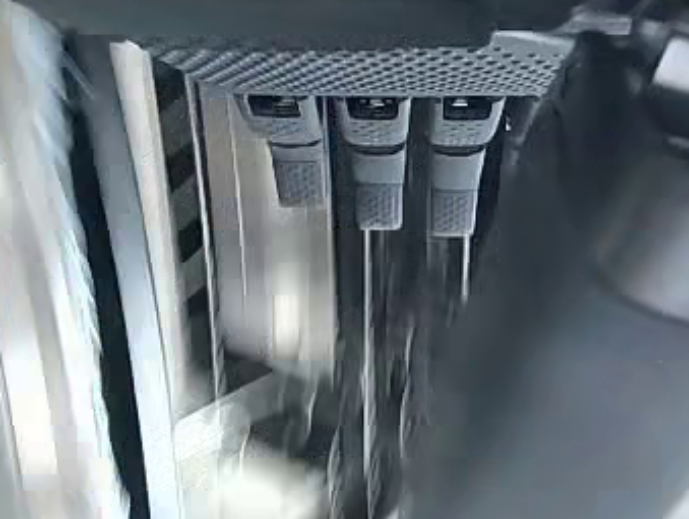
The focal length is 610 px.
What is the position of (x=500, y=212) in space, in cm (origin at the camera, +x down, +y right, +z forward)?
(-0.6, 2.0, 7.5)

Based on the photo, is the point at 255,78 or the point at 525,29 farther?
the point at 255,78

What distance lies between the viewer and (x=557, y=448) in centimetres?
7.2

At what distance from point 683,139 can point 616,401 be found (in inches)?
1.16

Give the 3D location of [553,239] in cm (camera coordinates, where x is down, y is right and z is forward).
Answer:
(-0.2, 2.2, 6.4)

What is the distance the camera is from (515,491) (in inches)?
3.10

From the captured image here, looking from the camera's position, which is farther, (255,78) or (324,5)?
(255,78)

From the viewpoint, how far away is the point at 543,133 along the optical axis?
6.7 cm

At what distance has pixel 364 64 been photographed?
3.49 inches

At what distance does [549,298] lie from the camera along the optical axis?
2.57 inches

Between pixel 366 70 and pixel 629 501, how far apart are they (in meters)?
0.068

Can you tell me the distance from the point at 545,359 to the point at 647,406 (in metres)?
0.012

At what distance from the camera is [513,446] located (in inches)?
2.98

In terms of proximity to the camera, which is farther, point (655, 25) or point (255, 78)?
point (255, 78)

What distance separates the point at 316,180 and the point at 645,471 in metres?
0.100

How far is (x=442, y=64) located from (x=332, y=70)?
0.017 metres

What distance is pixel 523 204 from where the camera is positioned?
70 mm

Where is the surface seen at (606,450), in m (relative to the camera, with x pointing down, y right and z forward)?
(0.022, 0.030, 0.070)

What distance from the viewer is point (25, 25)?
0.403 feet

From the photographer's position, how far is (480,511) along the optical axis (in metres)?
0.084
